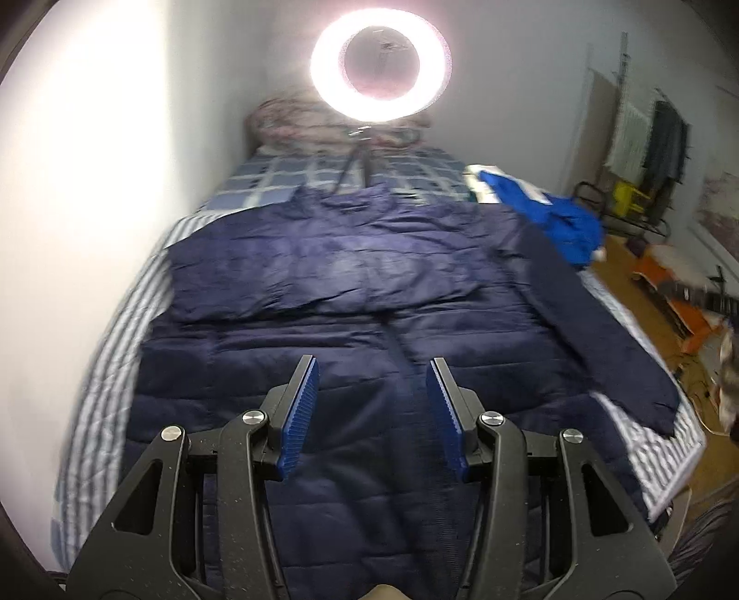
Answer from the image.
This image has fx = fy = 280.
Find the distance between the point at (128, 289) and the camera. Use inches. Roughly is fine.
~16 in
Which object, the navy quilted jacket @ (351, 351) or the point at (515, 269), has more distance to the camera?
The point at (515, 269)
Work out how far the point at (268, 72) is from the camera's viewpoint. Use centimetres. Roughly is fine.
~112 cm
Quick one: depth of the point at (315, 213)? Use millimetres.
~565 mm
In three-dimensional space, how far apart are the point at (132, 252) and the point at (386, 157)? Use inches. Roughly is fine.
~41 in
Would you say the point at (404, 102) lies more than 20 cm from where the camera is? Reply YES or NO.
YES
